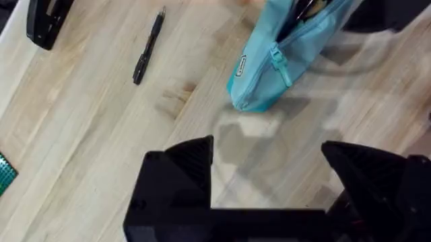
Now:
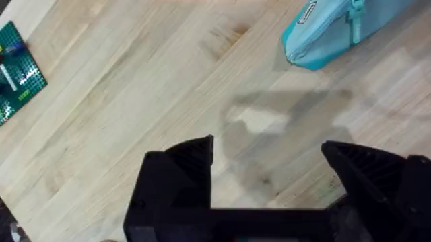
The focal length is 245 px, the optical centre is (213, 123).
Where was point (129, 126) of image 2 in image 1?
[105, 198]
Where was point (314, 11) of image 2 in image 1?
[246, 64]
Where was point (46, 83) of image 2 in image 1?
[16, 174]
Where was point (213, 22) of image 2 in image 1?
[163, 86]
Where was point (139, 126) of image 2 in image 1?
[115, 196]
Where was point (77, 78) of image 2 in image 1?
[46, 162]
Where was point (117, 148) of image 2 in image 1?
[98, 223]
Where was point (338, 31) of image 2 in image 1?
[270, 78]
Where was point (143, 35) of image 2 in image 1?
[102, 110]
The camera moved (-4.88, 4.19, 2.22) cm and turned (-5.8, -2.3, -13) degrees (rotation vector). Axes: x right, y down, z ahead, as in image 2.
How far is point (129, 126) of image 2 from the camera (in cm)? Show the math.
Match in image 1: (105, 198)
Lens distortion: small
With the camera's turn undone = (105, 198) rotated by (5.8, 2.3, 13) degrees = (108, 147)
Shift in x = 108 - 129 = -21 px
Pixels from centre = 108 - 213 = -105 px
Depth = (focal length * move right - pixels from centre * move ahead) / shift = (245 * (-4.88) - (-105) * 2.22) / (-21) = (-1195.6 - (-233.1)) / (-21) = -962.5 / (-21) = 45.8 cm
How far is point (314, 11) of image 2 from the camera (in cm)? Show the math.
Match in image 1: (246, 64)
Lens distortion: small
With the camera's turn undone = (246, 64) rotated by (5.8, 2.3, 13) degrees = (273, 47)
Shift in x = 273 - 314 = -41 px
Pixels from centre = 273 - 213 = 60 px
Depth = (focal length * move right - pixels from centre * move ahead) / shift = (245 * (-4.88) - 60 * 2.22) / (-41) = (-1195.6 - 133.2) / (-41) = -1328.8 / (-41) = 32.4 cm
